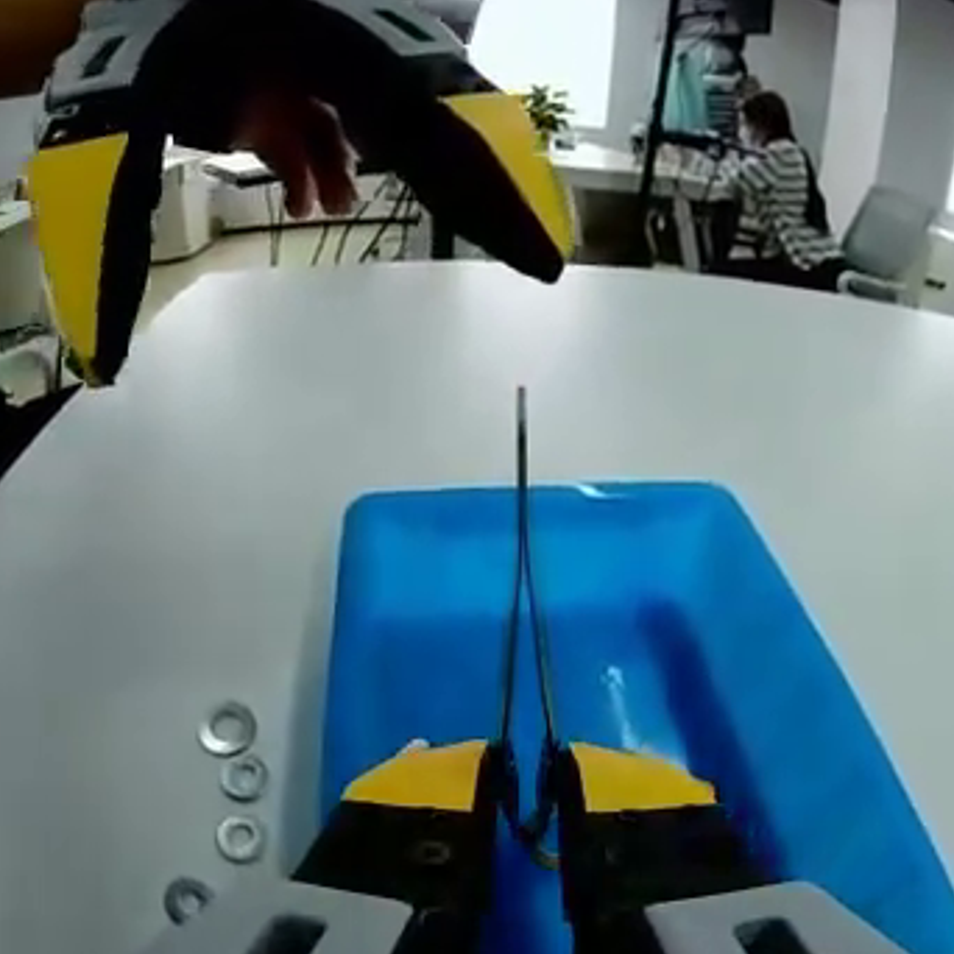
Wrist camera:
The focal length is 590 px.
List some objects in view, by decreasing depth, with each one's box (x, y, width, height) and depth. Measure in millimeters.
green potted plant: [522, 86, 50, 65]; 2561 mm
gray office chair: [837, 187, 95, 120]; 1694 mm
metal washer: [198, 700, 59, 59]; 153 mm
metal washer: [220, 753, 48, 50]; 142 mm
metal washer: [215, 815, 50, 50]; 126 mm
metal washer: [165, 876, 47, 50]; 108 mm

